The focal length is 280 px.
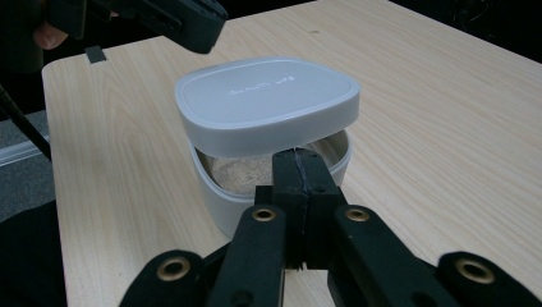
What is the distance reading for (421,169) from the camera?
0.256 meters

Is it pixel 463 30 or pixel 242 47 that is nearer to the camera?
pixel 242 47

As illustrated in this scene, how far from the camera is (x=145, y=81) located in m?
0.345

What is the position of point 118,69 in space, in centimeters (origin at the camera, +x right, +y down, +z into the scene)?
(-20.0, -11.0, 36.3)

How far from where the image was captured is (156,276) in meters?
0.054

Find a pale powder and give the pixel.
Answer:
(247,173)

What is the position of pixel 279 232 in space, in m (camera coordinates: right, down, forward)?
(0.002, 0.019, 0.065)

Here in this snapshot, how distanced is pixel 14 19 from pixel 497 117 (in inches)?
16.92

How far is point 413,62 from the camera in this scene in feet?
1.265

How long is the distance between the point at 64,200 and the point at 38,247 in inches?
4.08

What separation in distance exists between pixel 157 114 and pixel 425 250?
280 millimetres

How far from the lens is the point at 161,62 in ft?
1.237

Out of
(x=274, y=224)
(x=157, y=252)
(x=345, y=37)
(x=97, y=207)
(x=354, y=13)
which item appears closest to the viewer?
(x=274, y=224)

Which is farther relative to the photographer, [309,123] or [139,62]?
[139,62]

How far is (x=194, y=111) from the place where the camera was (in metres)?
0.109

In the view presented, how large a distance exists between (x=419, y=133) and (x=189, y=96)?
0.826 ft

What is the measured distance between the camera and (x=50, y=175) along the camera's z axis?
42.44 inches

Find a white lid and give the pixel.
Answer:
[267,101]

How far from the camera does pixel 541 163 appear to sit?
26.2 cm
